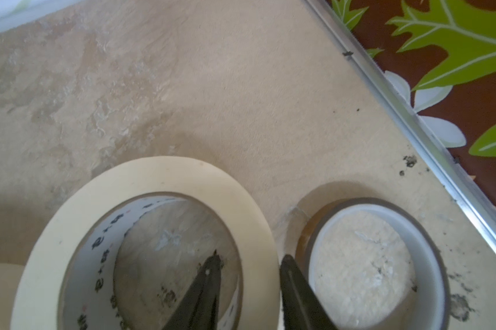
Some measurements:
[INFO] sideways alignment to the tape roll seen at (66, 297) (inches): left: 3.2
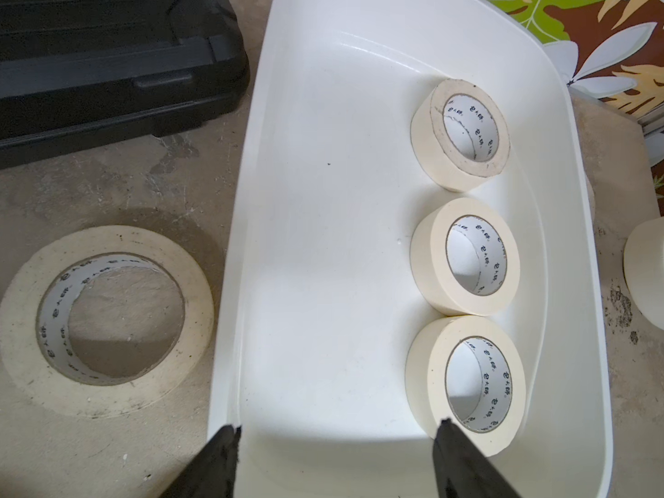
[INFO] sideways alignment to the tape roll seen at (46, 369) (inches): left: 6.9
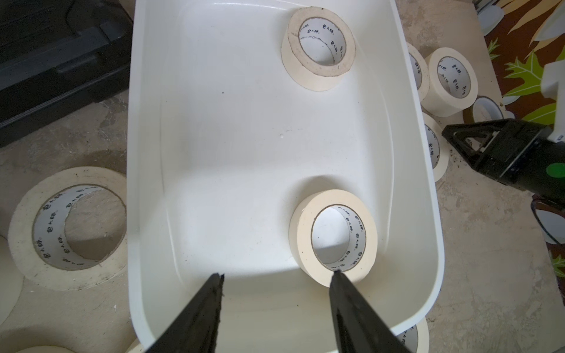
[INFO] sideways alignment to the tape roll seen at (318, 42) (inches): right: 2.7
